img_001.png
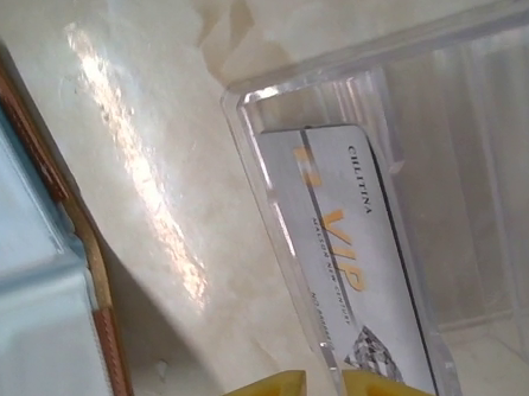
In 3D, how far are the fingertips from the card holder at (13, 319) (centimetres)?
14.7
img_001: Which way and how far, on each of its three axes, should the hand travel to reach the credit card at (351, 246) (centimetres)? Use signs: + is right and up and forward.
0.8, 0.7, 4.7
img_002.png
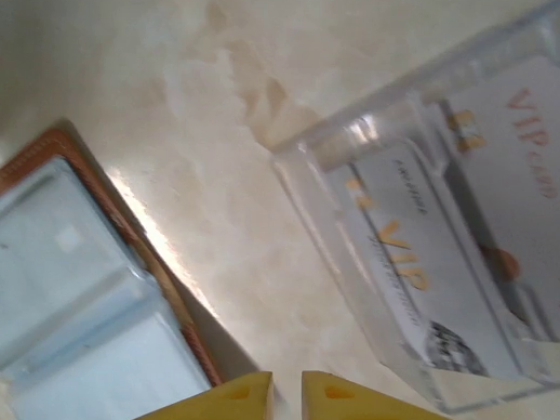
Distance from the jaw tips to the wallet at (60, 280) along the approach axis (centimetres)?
8.7
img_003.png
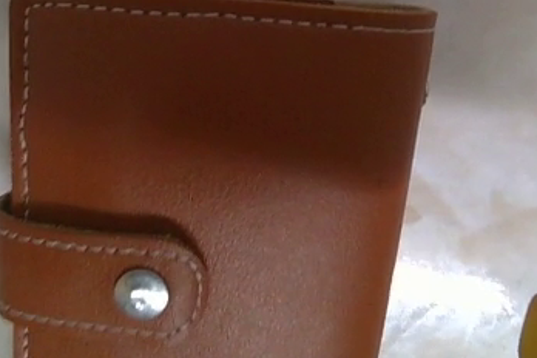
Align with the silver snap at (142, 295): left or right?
left
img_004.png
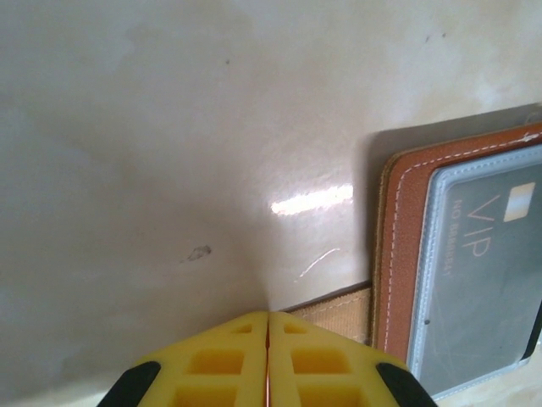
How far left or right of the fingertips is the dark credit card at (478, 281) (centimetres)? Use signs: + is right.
6.5
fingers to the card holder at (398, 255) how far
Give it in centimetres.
4.1
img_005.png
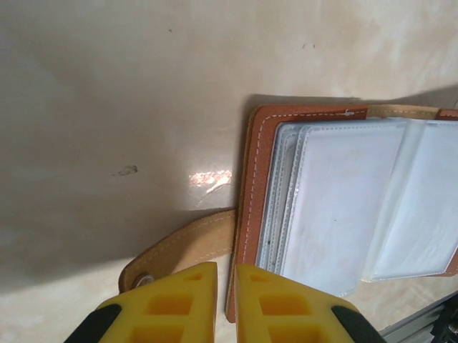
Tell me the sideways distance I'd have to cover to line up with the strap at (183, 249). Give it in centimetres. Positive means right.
-1.6
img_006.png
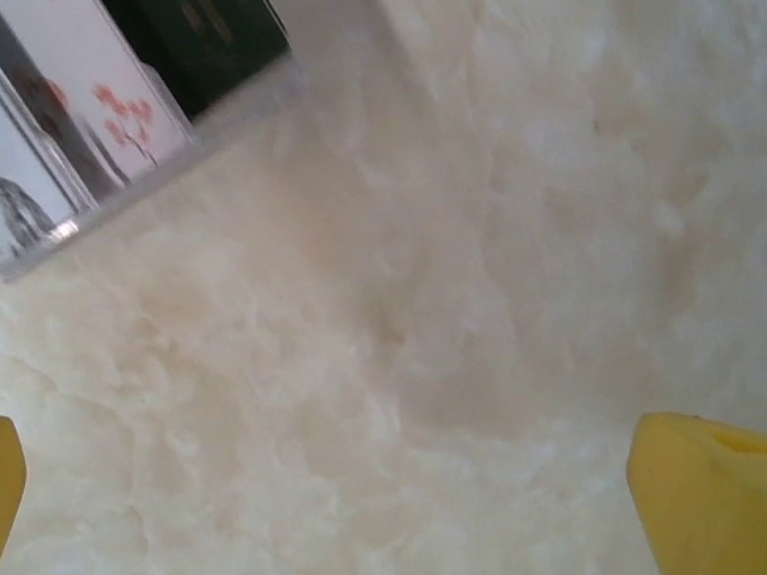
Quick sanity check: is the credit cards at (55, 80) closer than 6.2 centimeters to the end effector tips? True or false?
false
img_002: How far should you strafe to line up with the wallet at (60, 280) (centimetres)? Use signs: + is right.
-9.8
